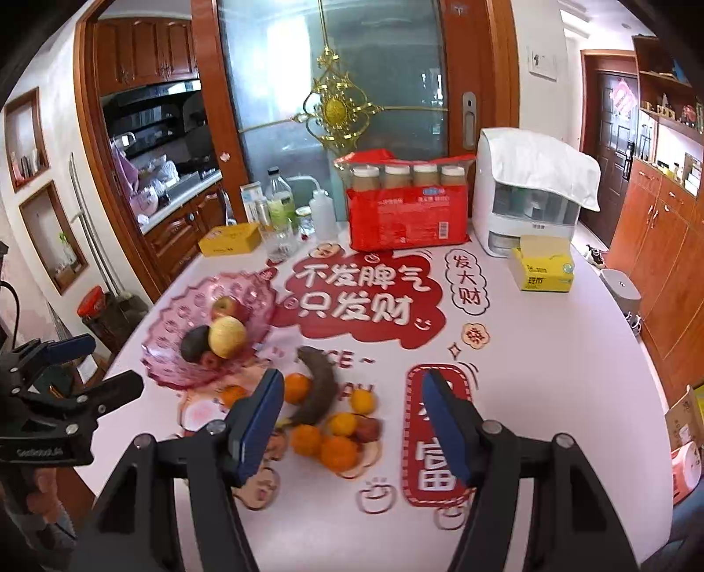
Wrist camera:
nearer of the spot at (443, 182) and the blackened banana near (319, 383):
The blackened banana near (319, 383)
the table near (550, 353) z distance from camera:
0.362 meters
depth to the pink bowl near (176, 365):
0.390 meters
